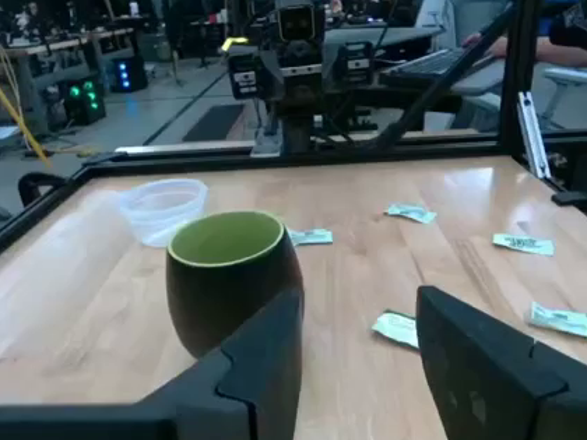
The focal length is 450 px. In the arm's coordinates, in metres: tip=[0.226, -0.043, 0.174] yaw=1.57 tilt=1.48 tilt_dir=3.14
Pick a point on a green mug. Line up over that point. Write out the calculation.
Green mug: at (229, 281)
Where the gripper would land: below the image
Gap right in the image ≈ -0.069 m
Gap up in the image ≈ 0.163 m
Image right, in the arm's axes = (cos(yaw), sin(yaw)) = (cos(1.57), sin(1.57)) = (0.001, 1.000)
Image up, in the arm's axes = (-sin(yaw), cos(yaw)) = (-1.000, 0.001)
Move = gap right × image right + gap up × image up = -0.069 × (0.001, 1.000) + 0.163 × (-1.000, 0.001) = (-0.163, -0.069) m
Goal = tip + move = (0.226, -0.043) + (-0.163, -0.069) = (0.063, -0.112) m
Distance to move = √((-0.163)² + (-0.069)²) = 0.177 m
Lined up to begin with (within 0.02 m)? 0.177 ≥ 0.02, so no
